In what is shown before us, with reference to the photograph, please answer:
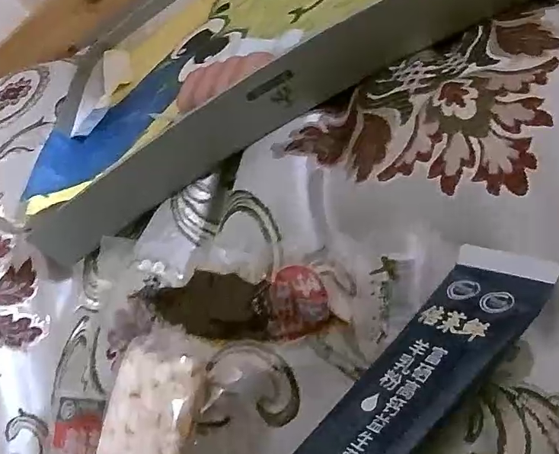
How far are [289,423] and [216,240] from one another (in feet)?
0.291

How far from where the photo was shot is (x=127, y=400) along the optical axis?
192mm

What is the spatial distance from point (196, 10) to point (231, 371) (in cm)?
33.9

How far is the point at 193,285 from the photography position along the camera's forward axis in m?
0.236

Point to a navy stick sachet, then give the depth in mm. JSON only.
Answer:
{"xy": [397, 417], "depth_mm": 145}

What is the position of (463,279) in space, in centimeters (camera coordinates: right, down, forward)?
(6.0, 1.6, 18.0)

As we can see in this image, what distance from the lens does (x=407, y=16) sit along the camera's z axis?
0.762ft

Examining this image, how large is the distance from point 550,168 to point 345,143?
0.091 m

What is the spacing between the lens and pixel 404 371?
0.156 meters

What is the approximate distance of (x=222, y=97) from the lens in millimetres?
256

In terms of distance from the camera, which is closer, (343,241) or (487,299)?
(487,299)

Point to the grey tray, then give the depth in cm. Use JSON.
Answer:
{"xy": [321, 75], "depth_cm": 25.4}

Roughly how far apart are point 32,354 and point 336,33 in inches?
10.05

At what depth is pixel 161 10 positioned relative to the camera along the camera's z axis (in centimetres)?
47.0

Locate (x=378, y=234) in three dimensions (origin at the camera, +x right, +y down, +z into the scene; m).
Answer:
(0.039, 0.002, 0.222)

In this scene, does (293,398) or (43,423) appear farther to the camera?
(43,423)

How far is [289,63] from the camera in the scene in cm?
24.7

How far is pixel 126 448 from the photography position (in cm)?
18.5

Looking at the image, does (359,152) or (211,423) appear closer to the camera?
(211,423)
